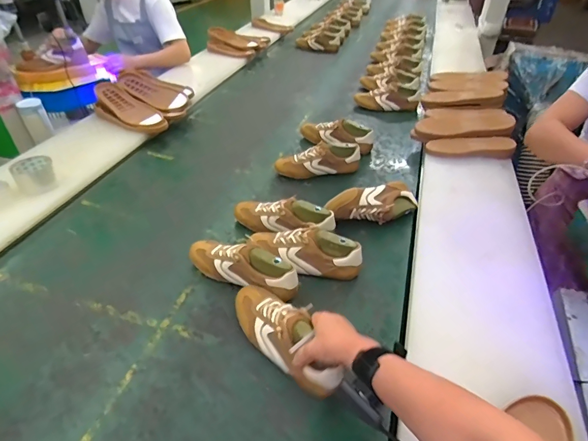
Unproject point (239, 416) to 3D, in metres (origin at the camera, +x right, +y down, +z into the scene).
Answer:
(-0.085, 0.303, 0.580)

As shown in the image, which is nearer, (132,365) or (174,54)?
(132,365)

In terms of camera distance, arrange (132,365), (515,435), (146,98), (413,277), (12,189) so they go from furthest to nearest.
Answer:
(146,98), (12,189), (413,277), (132,365), (515,435)

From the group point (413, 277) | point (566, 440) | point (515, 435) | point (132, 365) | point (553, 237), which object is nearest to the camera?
point (515, 435)

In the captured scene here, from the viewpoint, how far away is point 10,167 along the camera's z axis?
0.92m

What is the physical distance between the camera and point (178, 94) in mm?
1342

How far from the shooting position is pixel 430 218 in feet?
2.92

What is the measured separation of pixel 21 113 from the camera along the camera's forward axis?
1247 mm

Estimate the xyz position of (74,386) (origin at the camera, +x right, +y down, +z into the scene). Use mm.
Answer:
(-358, 270, 612)

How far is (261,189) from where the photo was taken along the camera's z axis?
1.05 meters

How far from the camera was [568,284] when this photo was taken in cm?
100.8

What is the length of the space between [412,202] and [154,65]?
130.6cm

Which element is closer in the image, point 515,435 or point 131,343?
point 515,435

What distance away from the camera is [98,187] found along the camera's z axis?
1.04 m

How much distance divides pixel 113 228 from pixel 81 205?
0.476ft

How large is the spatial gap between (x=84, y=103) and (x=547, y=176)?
1.57 metres

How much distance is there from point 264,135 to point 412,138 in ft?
1.61

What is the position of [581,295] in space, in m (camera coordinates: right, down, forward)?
(0.649, 0.170, 0.846)

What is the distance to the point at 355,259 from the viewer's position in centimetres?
76.8

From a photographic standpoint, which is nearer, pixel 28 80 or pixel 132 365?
pixel 132 365

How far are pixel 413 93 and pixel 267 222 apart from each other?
3.148ft

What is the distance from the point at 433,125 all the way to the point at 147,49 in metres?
1.37

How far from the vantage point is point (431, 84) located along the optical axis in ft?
4.99
